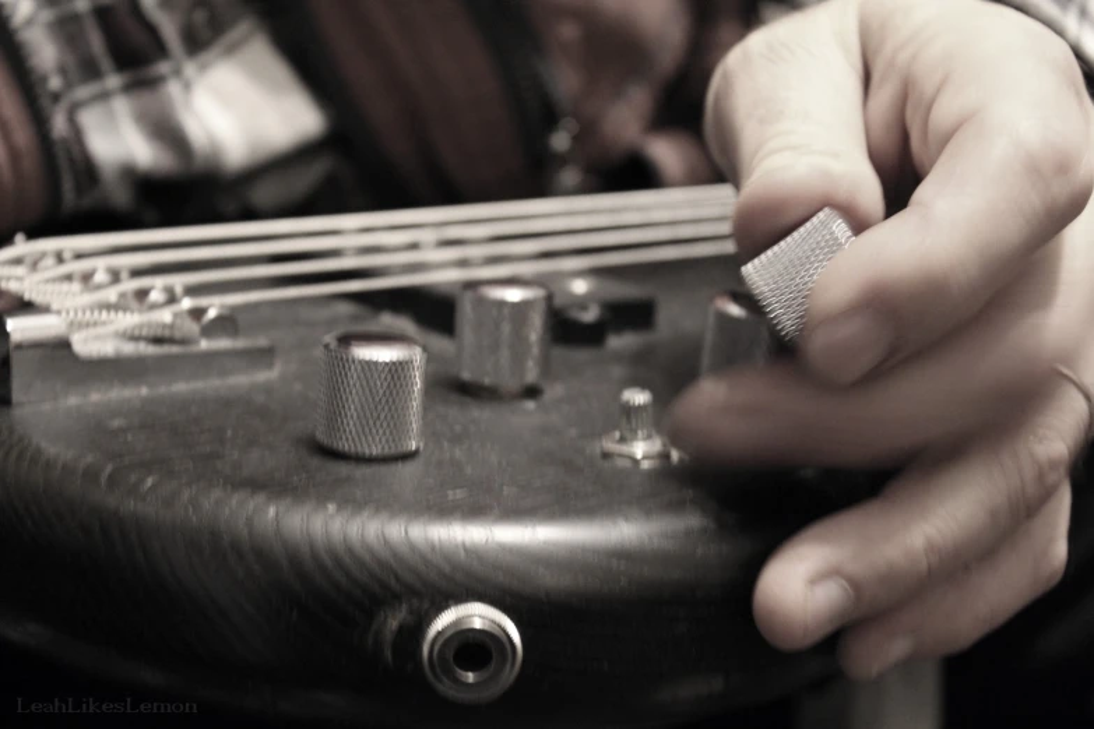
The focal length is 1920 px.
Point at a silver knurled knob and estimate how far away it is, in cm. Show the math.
Position in the image: (795, 270)
Opposite edges: (767, 319), (834, 211)
Size in the image = √((834 − 767)² + (319 − 211)²) = 127 px
True size ≈ 2.0 cm
Distance = focal length × true size / size in the image = 1920 × 2.0 / 127 = 30.2 cm
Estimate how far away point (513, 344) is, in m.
0.352
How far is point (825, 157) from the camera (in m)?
0.314
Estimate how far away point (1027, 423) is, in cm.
31.7
